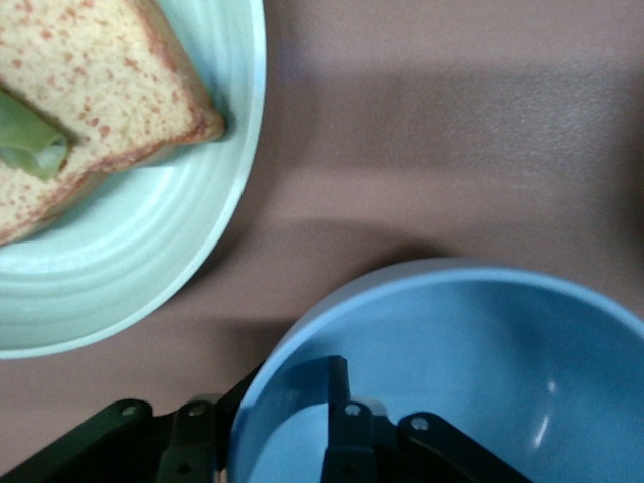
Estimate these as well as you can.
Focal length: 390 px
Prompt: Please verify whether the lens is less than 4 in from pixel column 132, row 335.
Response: No.

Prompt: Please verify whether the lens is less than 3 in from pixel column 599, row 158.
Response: No.

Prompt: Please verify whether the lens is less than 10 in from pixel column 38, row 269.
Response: Yes.

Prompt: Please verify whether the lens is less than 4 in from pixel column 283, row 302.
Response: No.

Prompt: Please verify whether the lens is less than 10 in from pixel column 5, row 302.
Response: Yes.

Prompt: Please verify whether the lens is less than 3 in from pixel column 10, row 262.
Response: No.

